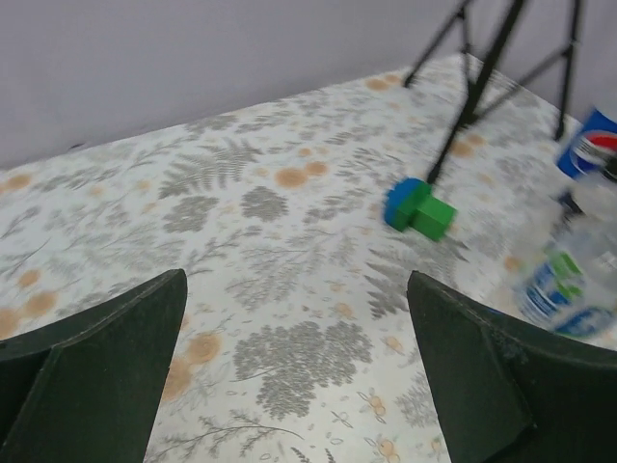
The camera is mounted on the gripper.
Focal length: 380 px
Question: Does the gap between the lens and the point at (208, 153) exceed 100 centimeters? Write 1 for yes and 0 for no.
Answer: 0

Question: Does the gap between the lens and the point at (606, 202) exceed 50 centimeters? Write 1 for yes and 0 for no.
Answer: 0

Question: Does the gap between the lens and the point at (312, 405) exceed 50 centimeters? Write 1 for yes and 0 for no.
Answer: 0

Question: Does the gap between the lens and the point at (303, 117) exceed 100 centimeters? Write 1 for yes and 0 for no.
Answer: 0

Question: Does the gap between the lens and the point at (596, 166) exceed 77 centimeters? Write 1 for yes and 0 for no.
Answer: 0

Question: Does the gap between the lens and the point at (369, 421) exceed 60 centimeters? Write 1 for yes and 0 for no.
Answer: 0

